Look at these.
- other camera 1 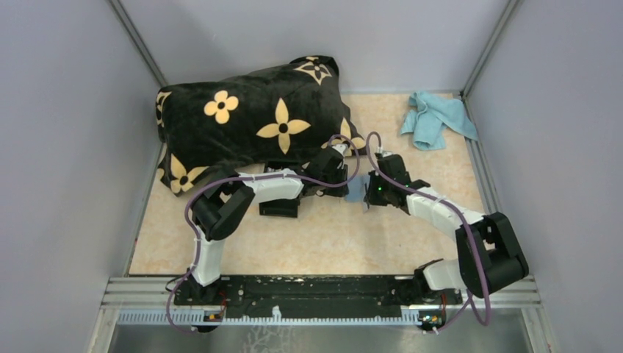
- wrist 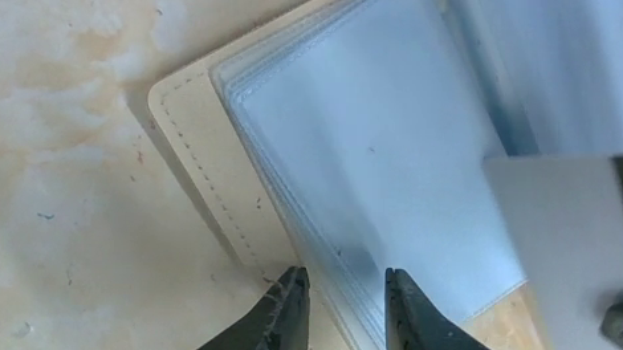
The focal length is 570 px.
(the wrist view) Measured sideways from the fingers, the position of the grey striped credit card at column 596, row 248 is 0.064m to the right.
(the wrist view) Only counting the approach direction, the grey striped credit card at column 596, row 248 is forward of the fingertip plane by 0.005m.
